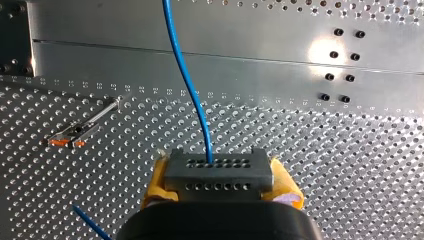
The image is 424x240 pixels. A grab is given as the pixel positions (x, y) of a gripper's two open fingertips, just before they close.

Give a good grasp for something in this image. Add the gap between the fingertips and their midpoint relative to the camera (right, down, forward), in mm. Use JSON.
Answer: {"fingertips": [[47, 130], [99, 137]], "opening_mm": 53, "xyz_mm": [-145, 6, 313]}

